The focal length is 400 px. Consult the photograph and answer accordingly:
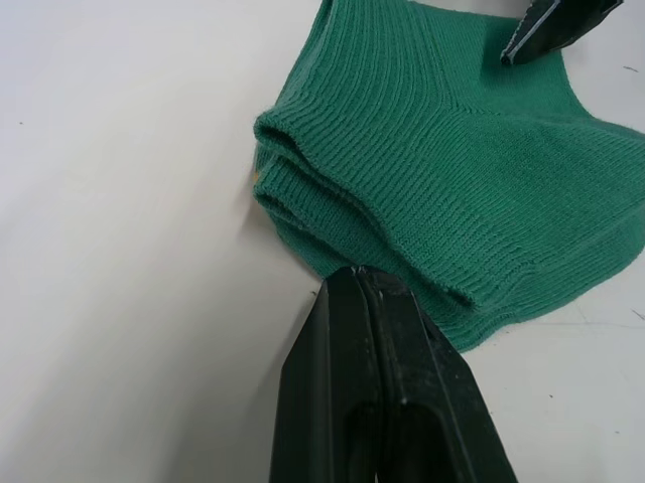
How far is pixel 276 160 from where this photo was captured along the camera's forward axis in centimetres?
8.6

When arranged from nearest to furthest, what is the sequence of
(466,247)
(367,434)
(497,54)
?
(367,434) → (466,247) → (497,54)

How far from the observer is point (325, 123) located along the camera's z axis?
8.7cm

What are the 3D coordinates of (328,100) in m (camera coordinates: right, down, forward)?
(0.001, -0.032, 0.090)

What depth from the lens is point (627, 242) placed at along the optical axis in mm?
115

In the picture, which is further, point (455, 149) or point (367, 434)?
point (455, 149)

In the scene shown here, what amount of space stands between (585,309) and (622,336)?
0.040ft

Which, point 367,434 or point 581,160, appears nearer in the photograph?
point 367,434

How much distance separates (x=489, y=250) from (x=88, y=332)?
96mm

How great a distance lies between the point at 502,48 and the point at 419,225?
0.093 metres

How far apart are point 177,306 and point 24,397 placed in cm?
3.7

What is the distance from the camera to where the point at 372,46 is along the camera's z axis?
0.103 metres

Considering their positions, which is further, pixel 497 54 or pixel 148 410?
pixel 497 54

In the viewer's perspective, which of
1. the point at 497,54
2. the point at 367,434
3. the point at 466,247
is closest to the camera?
the point at 367,434

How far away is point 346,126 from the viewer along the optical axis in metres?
0.090

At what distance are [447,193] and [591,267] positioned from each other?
0.052 metres

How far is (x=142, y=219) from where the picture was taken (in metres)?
0.109

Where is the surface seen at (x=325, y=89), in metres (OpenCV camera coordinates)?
(0.001, -0.035, 0.091)

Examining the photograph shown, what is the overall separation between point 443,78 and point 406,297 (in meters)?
0.077

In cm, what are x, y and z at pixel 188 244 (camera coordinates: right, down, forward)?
(-3.6, 0.1, 10.7)

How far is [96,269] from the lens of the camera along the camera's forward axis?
101 mm

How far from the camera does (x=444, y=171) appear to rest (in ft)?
0.322

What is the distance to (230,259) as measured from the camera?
0.348 ft
